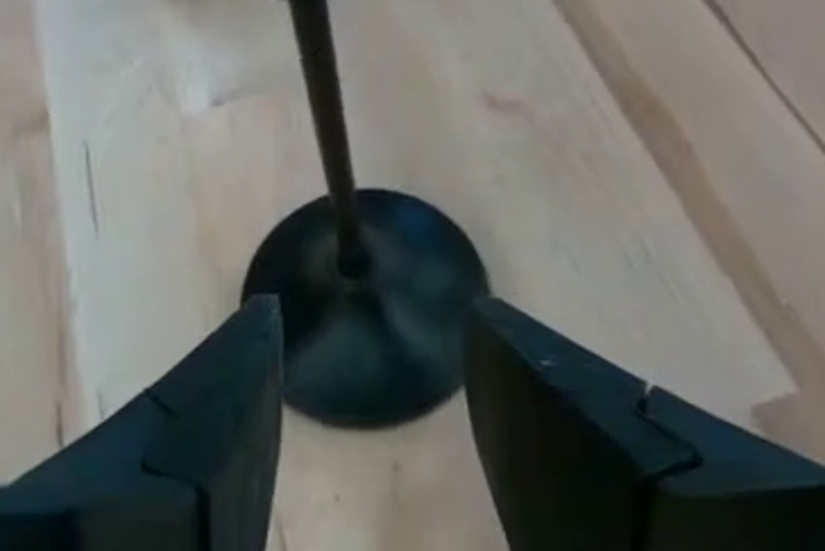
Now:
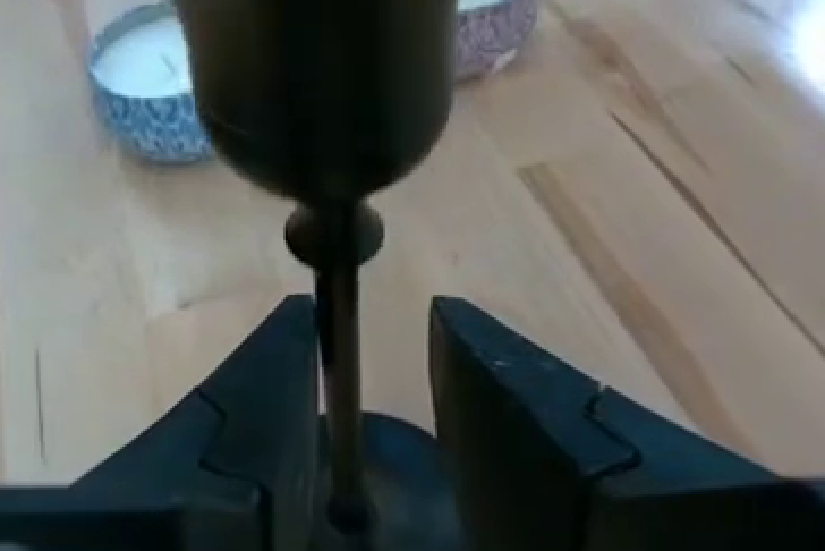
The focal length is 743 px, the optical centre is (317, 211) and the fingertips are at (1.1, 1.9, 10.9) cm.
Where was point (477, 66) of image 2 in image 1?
out of view
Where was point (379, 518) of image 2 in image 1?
[378, 263]
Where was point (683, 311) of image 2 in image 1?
[685, 104]
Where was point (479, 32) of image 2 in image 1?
out of view
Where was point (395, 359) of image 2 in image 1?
[409, 149]
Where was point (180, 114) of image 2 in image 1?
out of view
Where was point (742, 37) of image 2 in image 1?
out of view
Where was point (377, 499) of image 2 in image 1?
[376, 249]
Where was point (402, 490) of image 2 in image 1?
[398, 247]
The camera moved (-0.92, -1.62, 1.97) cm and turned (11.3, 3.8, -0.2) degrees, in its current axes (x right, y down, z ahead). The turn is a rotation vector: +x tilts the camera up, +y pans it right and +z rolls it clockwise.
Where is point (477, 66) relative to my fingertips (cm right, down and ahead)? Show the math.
Match in image 1: out of view, so can't triangulate
Estimated depth ≈ 27.3 cm
Right of the camera = (x − centre x) × depth ÷ focal length = (477 − 317) × 27.3 ÷ 743 = 5.9 cm
Down from the camera = (y − centre y) × depth ÷ focal length = (66 − 211) × 27.3 ÷ 743 = -5.3 cm
Offset = (right, down, depth) − fingertips = (5.9, -5.3, 27.3) − (1.1, 1.9, 10.9) = (4.8, -7.2, 16.4) cm
Between the fingers? no
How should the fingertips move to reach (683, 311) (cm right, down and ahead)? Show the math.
Match in image 1: (685, 104)
Lens distortion: small
With the camera's turn undone = (685, 104) rotated by (-11.3, -3.8, 0.2) degrees = (623, 253)
Parallax in x = 623 − 683 = -60 px
Pixels from centre = 623 − 317 = 306 px
Depth = (focal length × move right − pixels from centre × move ahead) ÷ parallax = (743 × (-0.92) − 306 × 1.97) ÷ (-60) = (-683.56 − 602.82) ÷ (-60) = -1286.38 ÷ (-60) = 21.4 cm
Right of the camera = (x − centre x) × depth ÷ focal length = (683 − 317) × 21.4 ÷ 743 = 10.5 cm
Down from the camera = (y − centre y) × depth ÷ focal length = (311 − 211) × 21.4 ÷ 743 = 2.9 cm
Offset = (right, down, depth) − fingertips = (10.5, 2.9, 21.4) − (1.1, 1.9, 10.9) = (9.4, 1.0, 10.5) cm
Between the fingers? no
